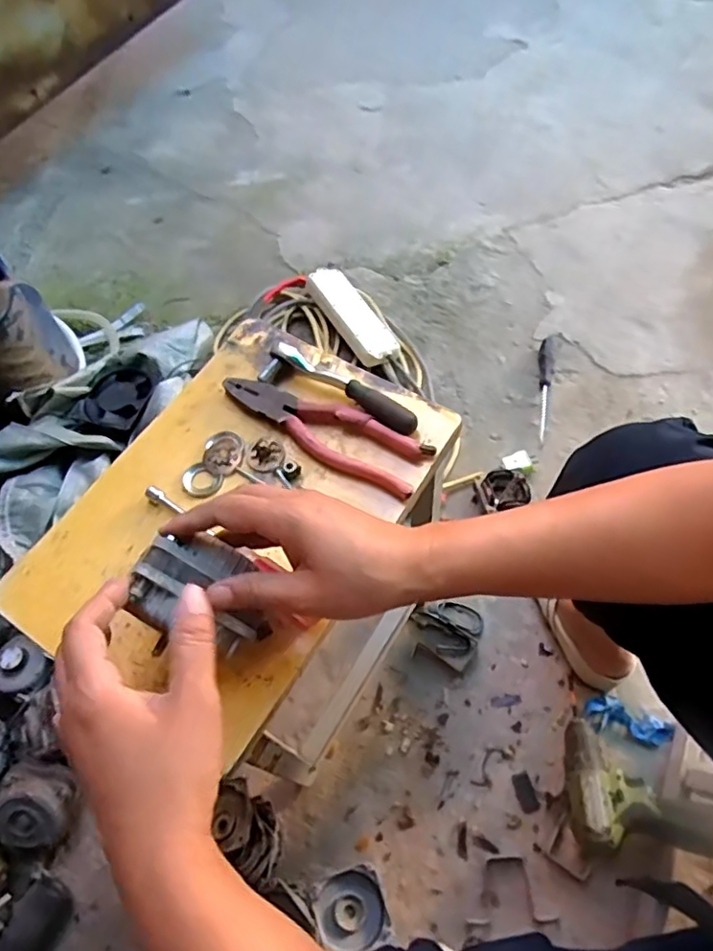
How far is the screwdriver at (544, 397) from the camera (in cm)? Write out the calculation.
Opposite edges: (544, 339), (544, 439)
Real size parallel to the image plane ~ 17.8 cm
Apparent size = 439 - 339 = 100 px
Focal length ~ 600 px
Depth = focal length * real size / apparent size = 600 * 17.8 / 100 = 106.8 cm
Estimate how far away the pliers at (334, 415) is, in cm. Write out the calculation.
Opposite edges: (225, 392), (411, 485)
Real size parallel to the image plane ~ 17.5 cm
Apparent size = sqrt((411 - 225)**2 + (485 - 392)**2) = 208 px
Depth = focal length * real size / apparent size = 600 * 17.5 / 208 = 50.5 cm
